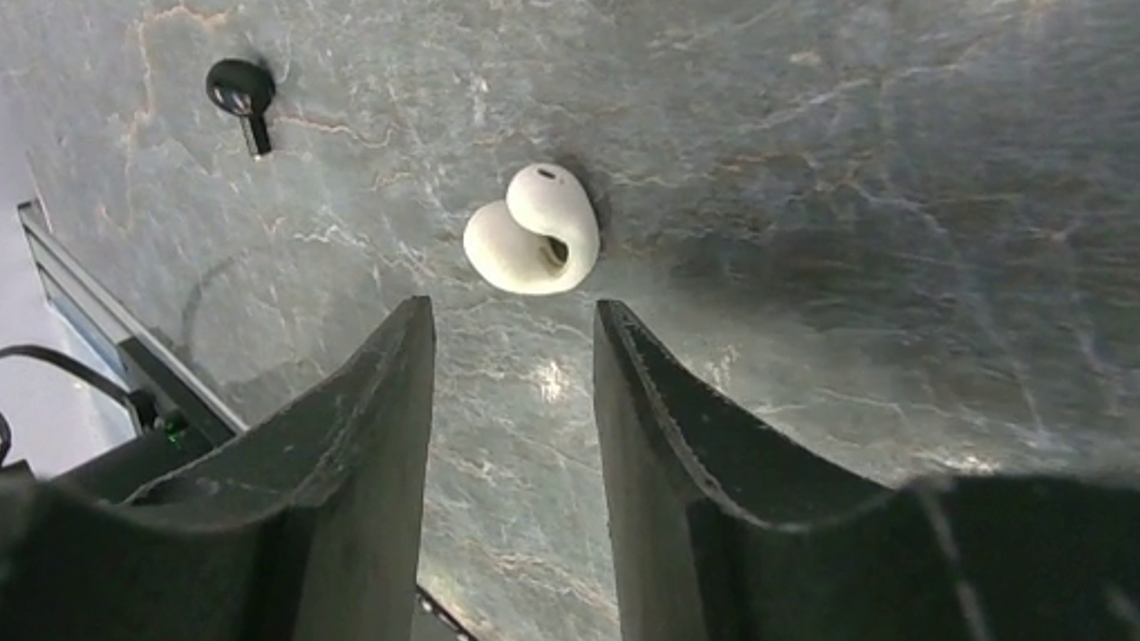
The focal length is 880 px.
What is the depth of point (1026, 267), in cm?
10.4
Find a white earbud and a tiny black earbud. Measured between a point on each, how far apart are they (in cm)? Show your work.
White earbud: pixel (534, 243), depth ≈ 16.4 cm
Tiny black earbud: pixel (240, 86), depth ≈ 23.7 cm
Offset across the image ≈ 8.8 cm
Depth offset = 23.7 - 16.4 = 7.3 cm
Total distance = sqrt(offset across the image^2 + depth offset^2) = sqrt(8.8^2 + 7.3^2) = 11.4 cm
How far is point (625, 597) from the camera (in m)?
0.105
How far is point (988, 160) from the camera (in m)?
0.103
